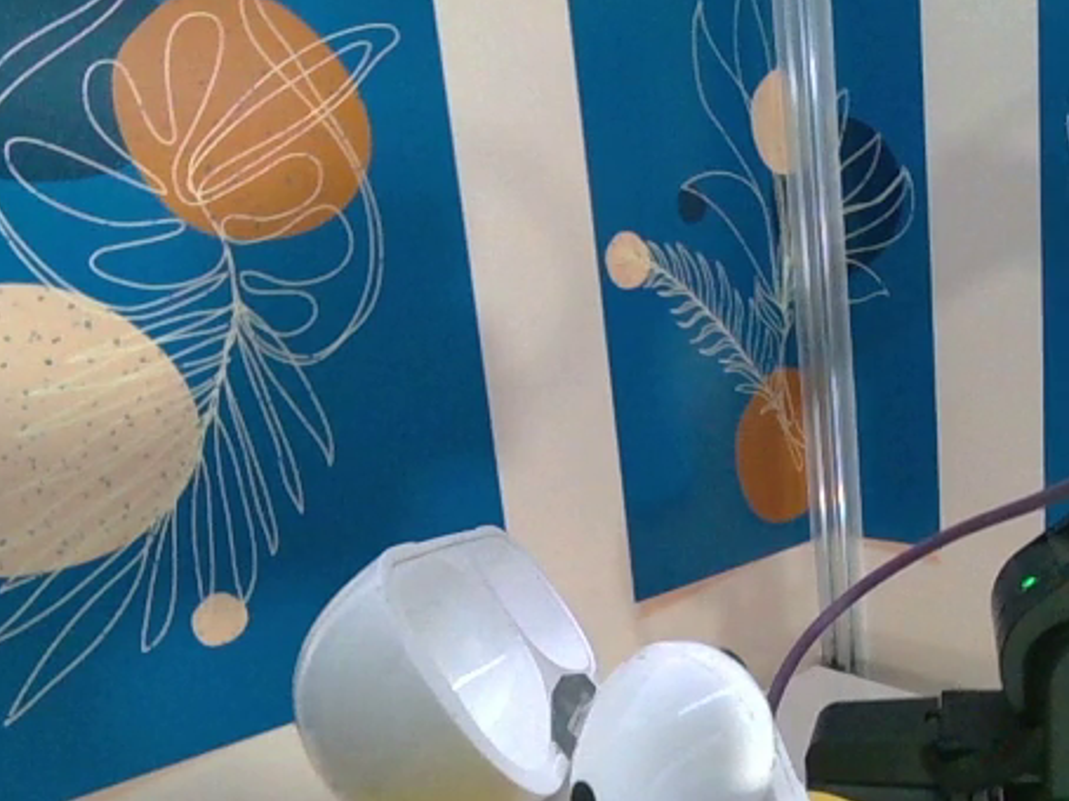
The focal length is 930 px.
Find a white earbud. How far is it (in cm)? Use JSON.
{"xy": [672, 764], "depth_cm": 6.8}
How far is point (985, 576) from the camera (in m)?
0.905
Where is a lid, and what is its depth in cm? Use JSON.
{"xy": [436, 663], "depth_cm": 6.6}
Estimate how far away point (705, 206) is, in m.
0.878
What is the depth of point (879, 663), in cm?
102.7
